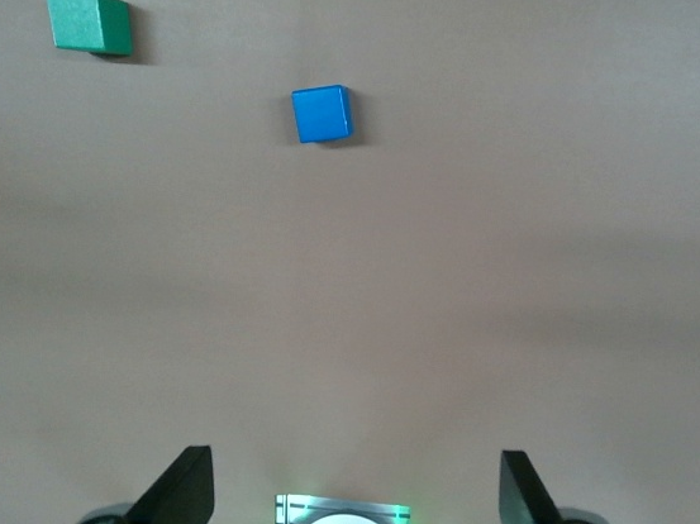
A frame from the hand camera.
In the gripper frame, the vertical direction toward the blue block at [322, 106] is up.
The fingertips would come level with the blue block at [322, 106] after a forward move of 34.3 centimeters.
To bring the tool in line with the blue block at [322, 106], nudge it left.
